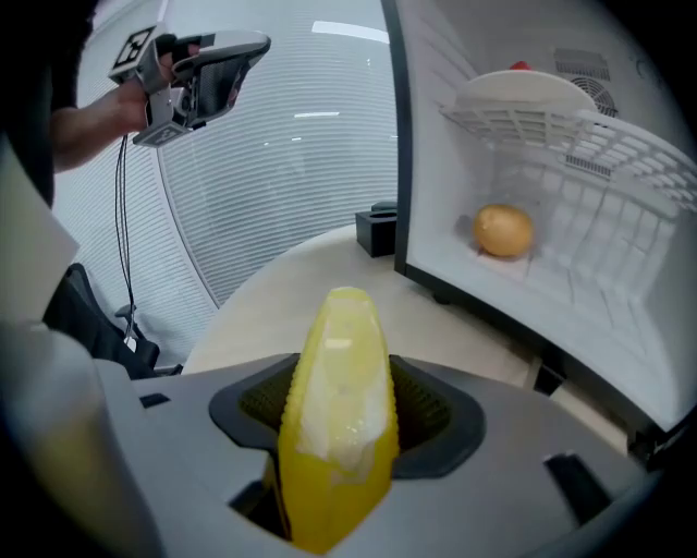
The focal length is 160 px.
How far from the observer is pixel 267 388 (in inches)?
2.84

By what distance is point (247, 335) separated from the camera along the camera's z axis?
0.621ft

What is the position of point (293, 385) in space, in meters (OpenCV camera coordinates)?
(-0.036, 0.070, 0.094)

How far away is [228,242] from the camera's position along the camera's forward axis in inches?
24.71

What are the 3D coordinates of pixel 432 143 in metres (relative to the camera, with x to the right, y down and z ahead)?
(0.089, -0.143, 0.135)

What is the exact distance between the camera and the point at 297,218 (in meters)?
0.682

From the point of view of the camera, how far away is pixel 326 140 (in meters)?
0.546

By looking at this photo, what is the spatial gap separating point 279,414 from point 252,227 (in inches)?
28.83

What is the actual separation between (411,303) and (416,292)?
0.085 ft

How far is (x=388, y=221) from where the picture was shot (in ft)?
0.996

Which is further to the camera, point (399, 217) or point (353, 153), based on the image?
point (353, 153)

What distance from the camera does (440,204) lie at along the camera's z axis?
180 mm

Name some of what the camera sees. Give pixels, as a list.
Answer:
- orange round fruit [502,231]
- cob [337,403]

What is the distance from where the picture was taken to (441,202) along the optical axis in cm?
18.0

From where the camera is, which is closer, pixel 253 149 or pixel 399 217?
pixel 399 217

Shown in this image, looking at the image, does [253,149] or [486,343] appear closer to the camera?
[486,343]

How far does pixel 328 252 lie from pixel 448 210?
0.859ft

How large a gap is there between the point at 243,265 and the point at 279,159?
49.2cm
